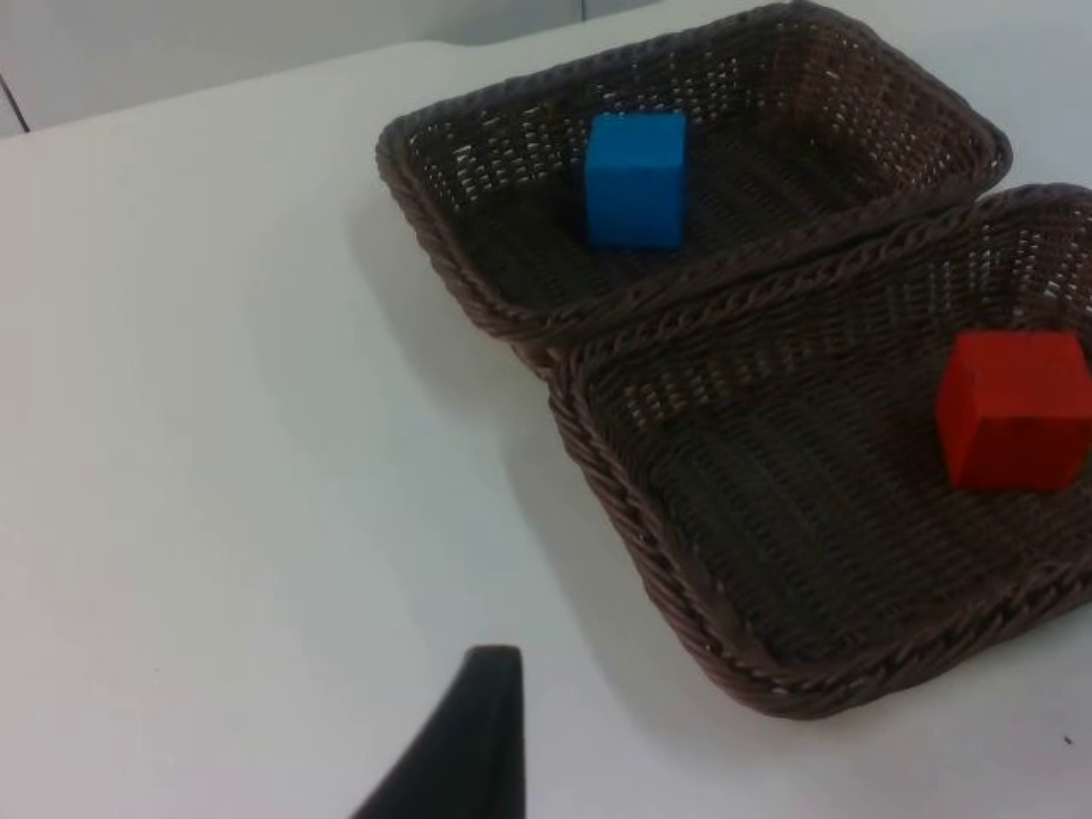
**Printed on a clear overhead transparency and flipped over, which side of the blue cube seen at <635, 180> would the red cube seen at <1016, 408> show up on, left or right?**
left

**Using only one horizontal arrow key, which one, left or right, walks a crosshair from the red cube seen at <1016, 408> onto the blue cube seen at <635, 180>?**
left

